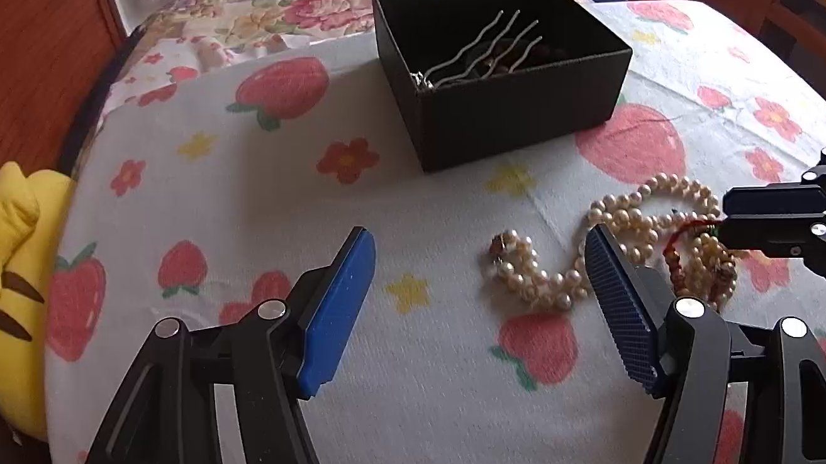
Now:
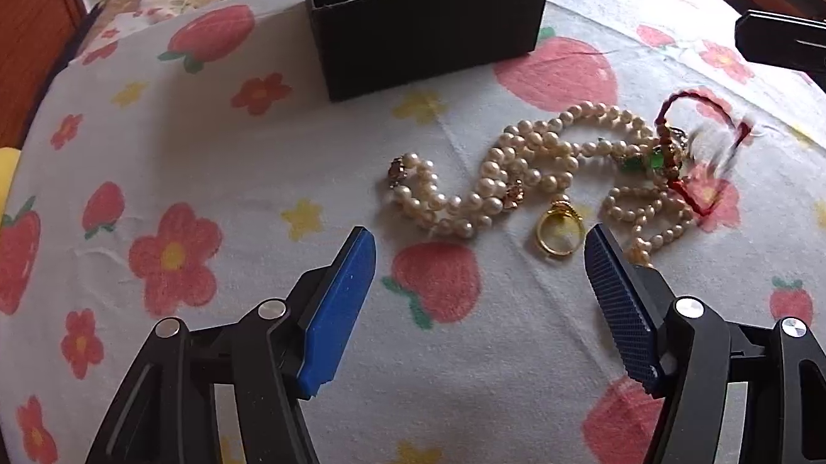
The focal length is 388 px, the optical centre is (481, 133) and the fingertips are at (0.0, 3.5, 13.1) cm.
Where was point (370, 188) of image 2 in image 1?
[472, 263]
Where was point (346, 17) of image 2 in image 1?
[448, 100]
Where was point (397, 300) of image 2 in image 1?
[504, 366]
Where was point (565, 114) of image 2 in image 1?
[643, 187]
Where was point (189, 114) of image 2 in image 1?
[270, 176]
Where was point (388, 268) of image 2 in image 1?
[495, 338]
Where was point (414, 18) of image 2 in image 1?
[511, 100]
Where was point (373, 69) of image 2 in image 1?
[468, 145]
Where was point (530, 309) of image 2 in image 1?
[618, 369]
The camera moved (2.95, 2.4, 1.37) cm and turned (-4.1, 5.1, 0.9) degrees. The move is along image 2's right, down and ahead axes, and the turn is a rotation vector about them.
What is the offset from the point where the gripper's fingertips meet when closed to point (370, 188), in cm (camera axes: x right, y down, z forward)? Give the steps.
In image 1: (472, 263)
Lens distortion: small
With the camera's turn undone = (472, 263) rotated by (4.1, -5.1, -0.9) degrees = (440, 234)
Parallax in x = 440 − 370 = 70 px
Pixels from centre = 440 − 481 = -41 px
Depth = (focal length × move right − pixels from centre × move ahead) / parallax = (388 × 2.95 − (-41) × 1.37) / 70 = (1144.6 − (-56.17)) / 70 = 1200.77 / 70 = 17.2 cm
Right of the camera = (x − centre x) × depth / focal length = (370 − 481) × 17.2 / 388 = -4.9 cm
Down from the camera = (y − centre y) × depth / focal length = (188 − 133) × 17.2 / 388 = 2.4 cm
Offset = (right, down, depth) − fingertips = (-4.9, 2.4, 17.2) − (0.0, 3.5, 13.1) = (-4.9, -1.1, 4.1) cm
Would closing now pinch that exact spot? no
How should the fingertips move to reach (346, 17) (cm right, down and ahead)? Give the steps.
In image 1: (448, 100)
Lens distortion: too large to triangulate
Depth ≈ 16.1 cm
Right of the camera ≈ -6.0 cm
Down from the camera ≈ -5.2 cm
Offset = (right, down, depth) − fingertips = (-6.0, -5.2, 16.1) − (0.0, 3.5, 13.1) = (-6.0, -8.7, 3.0) cm
Would closing now pinch that exact spot? no
